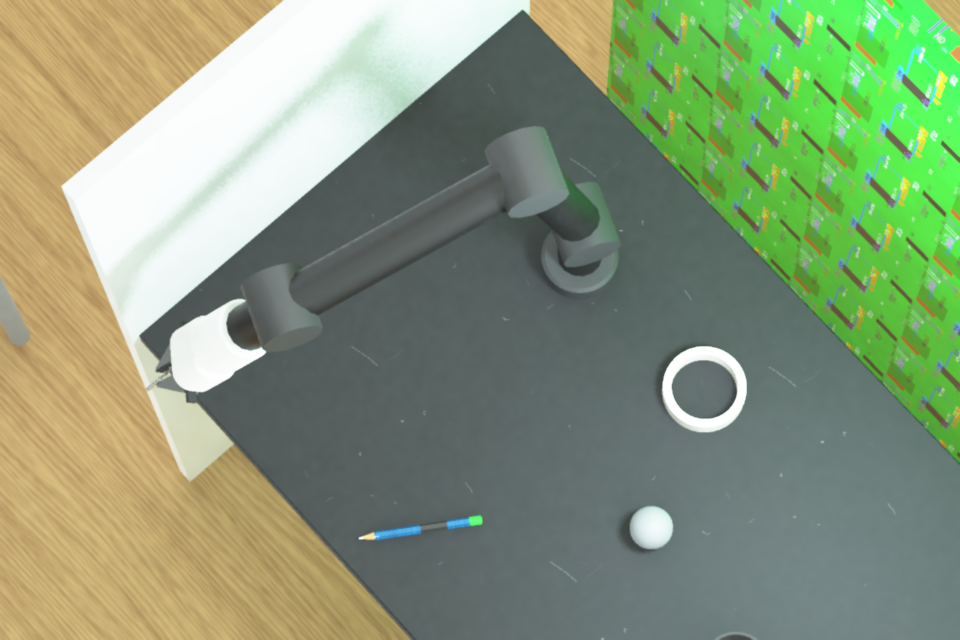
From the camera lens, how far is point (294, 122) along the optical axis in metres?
3.788

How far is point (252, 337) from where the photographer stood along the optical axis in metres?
3.679

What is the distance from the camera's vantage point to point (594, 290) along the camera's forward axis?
3958mm

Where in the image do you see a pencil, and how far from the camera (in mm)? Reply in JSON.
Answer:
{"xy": [424, 528], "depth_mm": 3908}

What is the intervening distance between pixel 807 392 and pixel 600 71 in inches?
38.84

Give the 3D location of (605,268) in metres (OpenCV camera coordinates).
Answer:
(0.142, -0.058, 3.959)

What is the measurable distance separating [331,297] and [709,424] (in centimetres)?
52.1

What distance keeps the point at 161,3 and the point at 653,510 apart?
1.335 metres

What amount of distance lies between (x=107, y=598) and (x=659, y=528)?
1.040 meters

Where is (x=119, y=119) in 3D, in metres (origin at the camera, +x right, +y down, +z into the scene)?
(-0.496, -0.276, 4.811)

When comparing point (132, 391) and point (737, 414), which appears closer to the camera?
point (737, 414)

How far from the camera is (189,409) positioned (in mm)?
4388

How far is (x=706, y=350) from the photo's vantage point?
3.944 metres

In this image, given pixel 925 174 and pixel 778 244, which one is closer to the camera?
pixel 925 174

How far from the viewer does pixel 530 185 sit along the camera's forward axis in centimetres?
356.4

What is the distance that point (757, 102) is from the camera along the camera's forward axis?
422.5 centimetres

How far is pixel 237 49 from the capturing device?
3509mm
